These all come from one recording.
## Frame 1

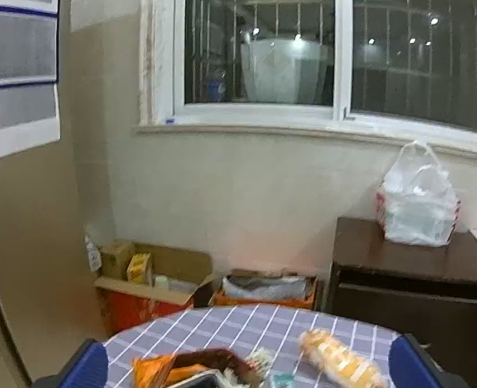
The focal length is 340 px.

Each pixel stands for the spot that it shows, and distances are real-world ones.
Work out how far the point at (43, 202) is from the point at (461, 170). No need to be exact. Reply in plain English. The distance is about 56 in.
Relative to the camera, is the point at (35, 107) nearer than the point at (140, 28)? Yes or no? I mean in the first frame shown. yes
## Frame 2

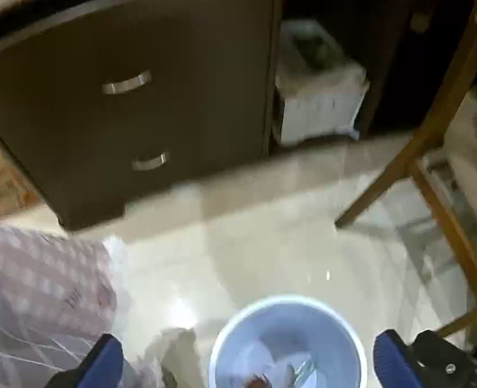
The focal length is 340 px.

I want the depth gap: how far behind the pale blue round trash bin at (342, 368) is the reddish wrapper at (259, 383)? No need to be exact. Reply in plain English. About 4 in further away.
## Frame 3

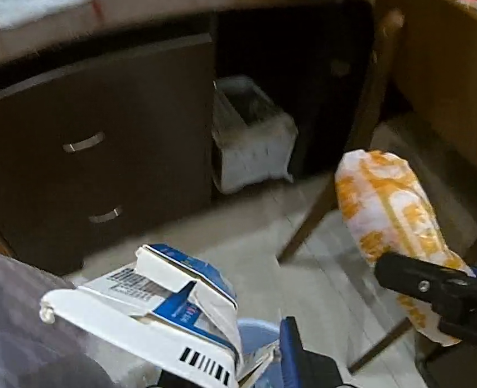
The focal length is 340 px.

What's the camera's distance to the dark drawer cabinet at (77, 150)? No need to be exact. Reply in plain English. It's about 25 in away.
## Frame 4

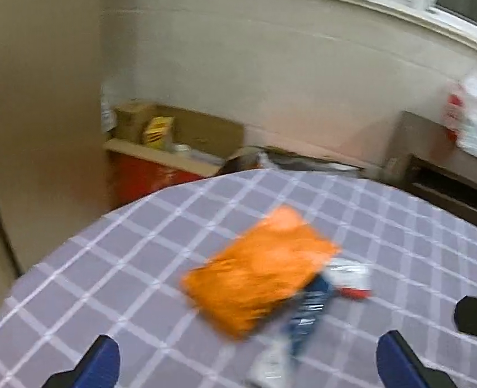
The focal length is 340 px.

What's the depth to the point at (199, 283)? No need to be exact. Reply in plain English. Around 8 in.
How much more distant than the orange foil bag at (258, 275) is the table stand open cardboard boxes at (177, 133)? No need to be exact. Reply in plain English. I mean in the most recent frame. Something like 45 in.
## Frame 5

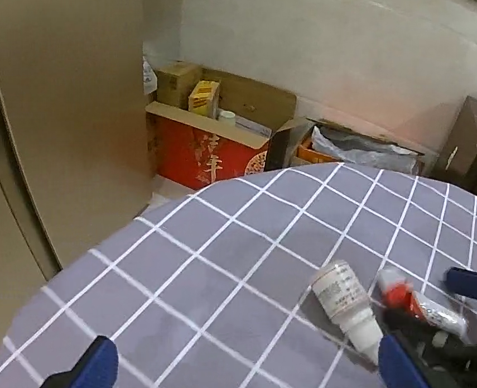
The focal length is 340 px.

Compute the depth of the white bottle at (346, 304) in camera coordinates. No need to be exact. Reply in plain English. Roughly 6 in from the viewpoint.
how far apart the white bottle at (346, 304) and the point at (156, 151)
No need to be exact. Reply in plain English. Around 45 in, point to point.
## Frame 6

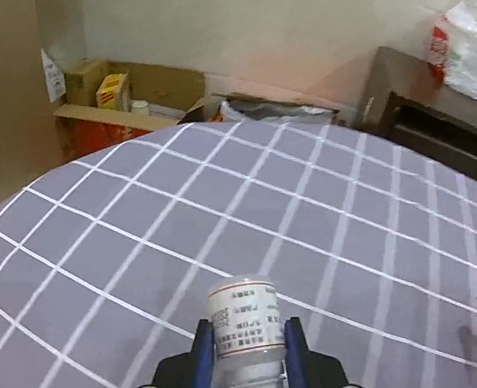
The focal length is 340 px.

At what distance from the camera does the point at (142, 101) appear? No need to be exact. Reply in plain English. That's 48 in.
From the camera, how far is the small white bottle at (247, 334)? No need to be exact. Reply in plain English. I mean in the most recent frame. Somewhere near 4 in.
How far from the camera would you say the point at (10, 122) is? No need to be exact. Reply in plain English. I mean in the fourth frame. The point at (10, 122) sits about 25 in away.
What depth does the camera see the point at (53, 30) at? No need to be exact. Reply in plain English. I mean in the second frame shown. 16 in or so.
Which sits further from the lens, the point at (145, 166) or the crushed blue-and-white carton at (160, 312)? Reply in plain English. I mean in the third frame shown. The point at (145, 166), by depth.
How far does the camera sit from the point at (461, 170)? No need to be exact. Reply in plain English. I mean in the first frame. Looks like 42 in.
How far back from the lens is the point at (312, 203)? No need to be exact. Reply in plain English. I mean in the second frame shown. The camera is 36 in from the point at (312, 203).
